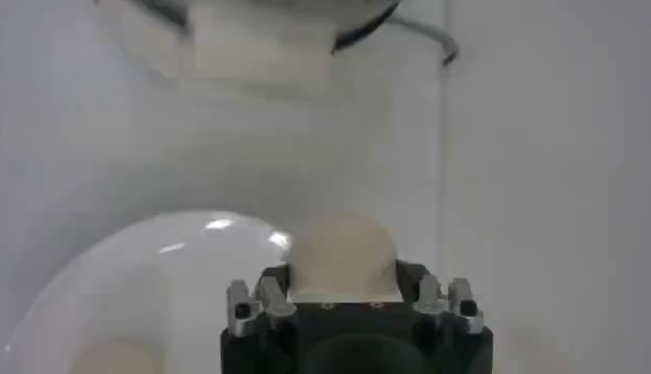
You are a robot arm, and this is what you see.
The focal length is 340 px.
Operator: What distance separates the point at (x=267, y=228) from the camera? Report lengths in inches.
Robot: 14.3 inches
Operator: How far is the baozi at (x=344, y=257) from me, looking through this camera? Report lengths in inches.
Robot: 7.3 inches
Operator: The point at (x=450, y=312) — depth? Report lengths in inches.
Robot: 5.1 inches
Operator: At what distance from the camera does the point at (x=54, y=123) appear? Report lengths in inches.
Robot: 12.3 inches
